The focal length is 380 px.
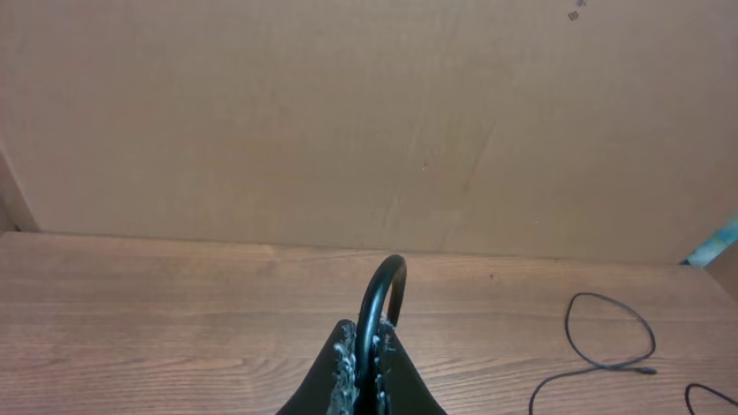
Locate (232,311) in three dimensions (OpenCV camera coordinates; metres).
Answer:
(-0.245, 0.184, 0.662)

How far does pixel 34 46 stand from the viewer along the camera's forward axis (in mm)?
517

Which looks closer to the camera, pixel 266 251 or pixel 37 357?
pixel 37 357

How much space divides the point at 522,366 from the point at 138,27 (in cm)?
82.2

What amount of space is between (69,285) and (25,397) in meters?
0.19

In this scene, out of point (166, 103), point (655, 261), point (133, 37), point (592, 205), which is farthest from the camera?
point (655, 261)

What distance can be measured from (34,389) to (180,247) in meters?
0.30

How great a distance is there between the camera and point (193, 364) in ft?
1.90

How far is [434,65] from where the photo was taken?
587 millimetres

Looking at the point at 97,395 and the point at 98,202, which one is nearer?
the point at 97,395

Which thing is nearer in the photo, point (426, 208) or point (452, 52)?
point (452, 52)

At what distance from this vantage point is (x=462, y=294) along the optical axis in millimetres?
784

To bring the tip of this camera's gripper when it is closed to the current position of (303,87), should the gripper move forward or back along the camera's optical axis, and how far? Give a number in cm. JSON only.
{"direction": "forward", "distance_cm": 49.5}

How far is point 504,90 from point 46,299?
0.84 metres

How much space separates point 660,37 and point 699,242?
0.63 m

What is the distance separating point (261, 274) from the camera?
73.4 cm

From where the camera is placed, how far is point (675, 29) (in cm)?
58.6

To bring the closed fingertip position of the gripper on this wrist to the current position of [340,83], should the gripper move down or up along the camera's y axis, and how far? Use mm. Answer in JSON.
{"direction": "up", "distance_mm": 231}

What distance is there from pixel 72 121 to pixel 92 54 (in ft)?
0.42

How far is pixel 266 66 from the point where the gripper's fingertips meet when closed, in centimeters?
55.2

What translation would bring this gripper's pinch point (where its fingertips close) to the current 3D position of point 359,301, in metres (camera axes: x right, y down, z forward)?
(-0.021, 0.147, 0.631)

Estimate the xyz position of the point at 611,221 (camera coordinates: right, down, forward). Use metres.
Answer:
(0.559, 0.032, 0.861)

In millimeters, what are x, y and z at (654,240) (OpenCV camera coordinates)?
(704, 80, 920)

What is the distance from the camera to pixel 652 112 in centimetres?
68.2

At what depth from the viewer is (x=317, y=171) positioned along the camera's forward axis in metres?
0.69

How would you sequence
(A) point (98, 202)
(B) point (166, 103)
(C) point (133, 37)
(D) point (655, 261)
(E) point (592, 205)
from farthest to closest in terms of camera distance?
(D) point (655, 261) > (E) point (592, 205) > (A) point (98, 202) > (B) point (166, 103) > (C) point (133, 37)

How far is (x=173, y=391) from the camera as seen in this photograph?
0.55m
